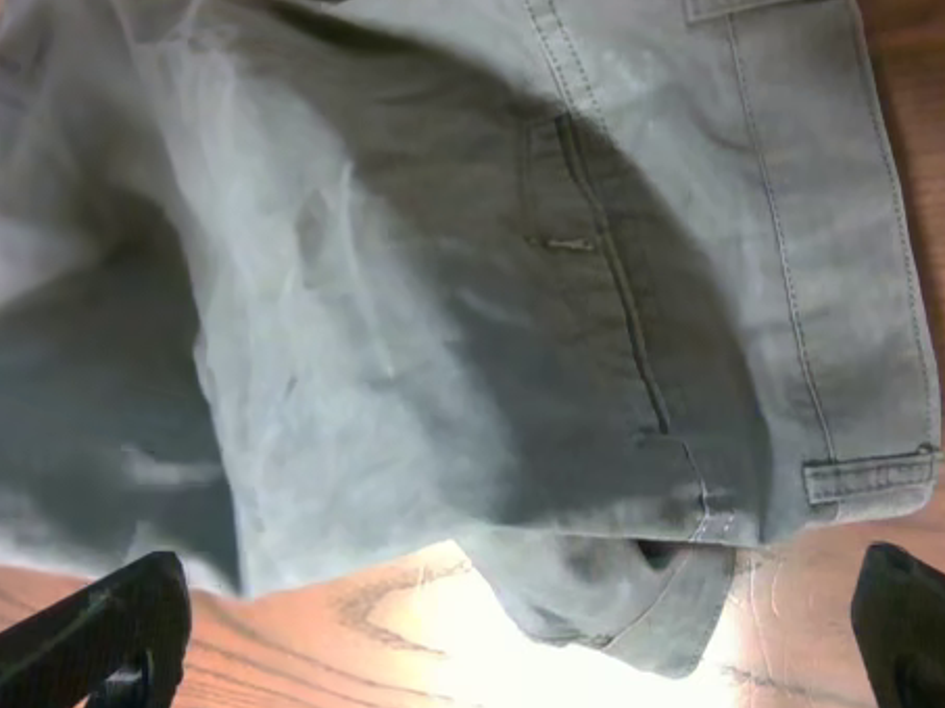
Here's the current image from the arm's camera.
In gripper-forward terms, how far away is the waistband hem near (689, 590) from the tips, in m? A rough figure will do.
approximately 0.11 m
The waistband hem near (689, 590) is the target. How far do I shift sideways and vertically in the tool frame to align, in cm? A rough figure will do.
6 cm to the right and 10 cm down
